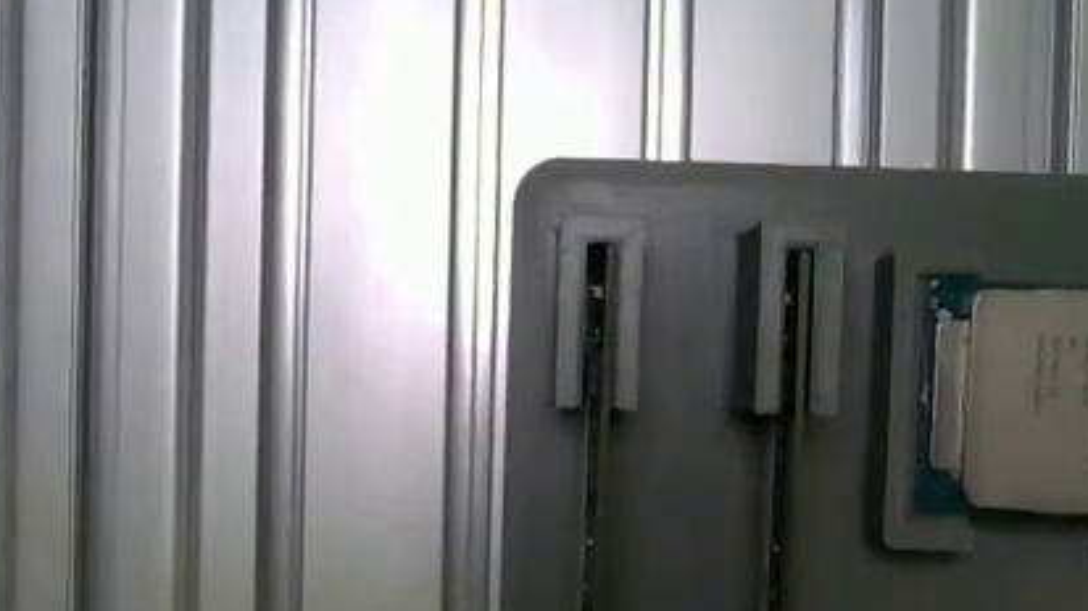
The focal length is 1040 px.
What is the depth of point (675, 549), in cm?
21.0
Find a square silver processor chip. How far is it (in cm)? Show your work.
Location: (1068, 383)
Endpoints: (1063, 514), (1072, 291)
Apparent size = √((1072 - 1063)² + (514 - 291)²) = 223 px
Actual size ≈ 4.2 cm
Depth = focal length · actual size / apparent size = 1040 · 4.2 / 223 = 19.6 cm
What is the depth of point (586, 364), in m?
0.190
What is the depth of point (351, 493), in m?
0.219
